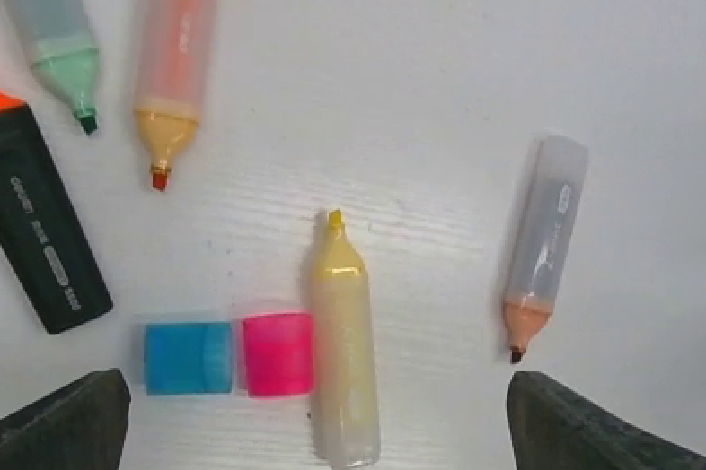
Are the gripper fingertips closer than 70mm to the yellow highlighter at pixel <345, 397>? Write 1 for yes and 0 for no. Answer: 0
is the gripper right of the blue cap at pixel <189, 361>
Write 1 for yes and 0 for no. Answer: 1
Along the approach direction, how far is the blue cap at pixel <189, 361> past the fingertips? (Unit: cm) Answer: Moving straight along its axis, the tool tip reaches the level of the blue cap at pixel <189, 361> after 6.3cm.
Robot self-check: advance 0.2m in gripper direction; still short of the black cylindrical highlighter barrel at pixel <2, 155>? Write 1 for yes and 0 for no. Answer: 0
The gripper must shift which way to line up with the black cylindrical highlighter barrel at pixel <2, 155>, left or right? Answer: Aligning the TCP with the black cylindrical highlighter barrel at pixel <2, 155> requires a shift to the left.
